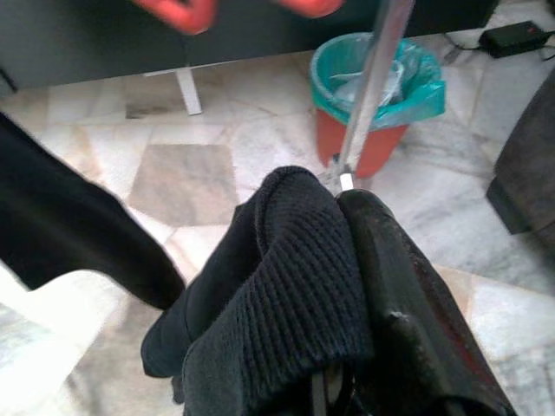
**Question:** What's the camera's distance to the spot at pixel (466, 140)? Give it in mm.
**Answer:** 965 millimeters

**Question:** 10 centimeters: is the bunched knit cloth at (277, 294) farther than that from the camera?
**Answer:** No

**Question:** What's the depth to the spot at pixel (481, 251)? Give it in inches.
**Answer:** 31.8 inches

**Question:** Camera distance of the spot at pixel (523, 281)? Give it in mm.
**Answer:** 774 millimeters

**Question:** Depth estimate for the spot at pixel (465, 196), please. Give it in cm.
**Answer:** 88.0 centimeters

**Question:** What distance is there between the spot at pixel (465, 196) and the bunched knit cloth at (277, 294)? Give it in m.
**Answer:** 0.948 meters

